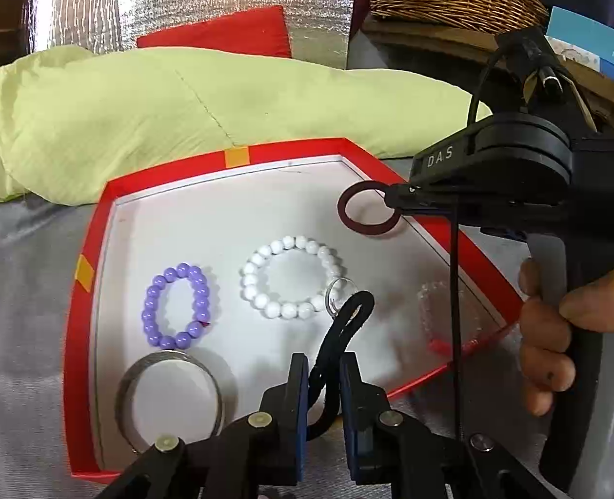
d(the long green pillow at pixel column 172, row 111, the red-rimmed tray at pixel column 90, row 291): 20.2 centimetres
distance from camera to the long green pillow at pixel column 172, row 111: 27.2 centimetres
the red-rimmed tray at pixel column 90, row 291 camera distance: 17.0 centimetres
